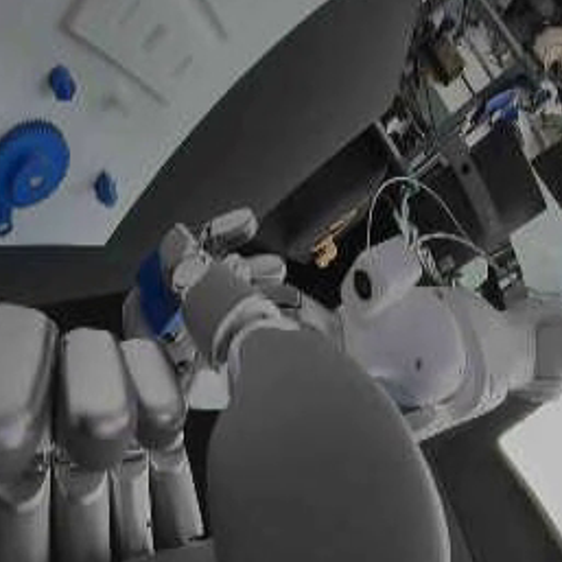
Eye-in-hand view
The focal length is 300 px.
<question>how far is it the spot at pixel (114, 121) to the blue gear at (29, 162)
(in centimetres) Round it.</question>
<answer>That's roughly 8 cm.</answer>
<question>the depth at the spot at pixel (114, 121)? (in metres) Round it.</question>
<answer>Looks like 0.20 m.</answer>
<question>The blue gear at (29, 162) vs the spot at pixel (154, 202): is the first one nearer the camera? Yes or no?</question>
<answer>yes</answer>
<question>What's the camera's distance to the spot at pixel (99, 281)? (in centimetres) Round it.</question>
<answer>Close to 39 cm.</answer>
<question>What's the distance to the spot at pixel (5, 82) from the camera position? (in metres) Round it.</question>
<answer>That's 0.11 m.</answer>
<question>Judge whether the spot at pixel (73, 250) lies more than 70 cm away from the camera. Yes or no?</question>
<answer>no</answer>
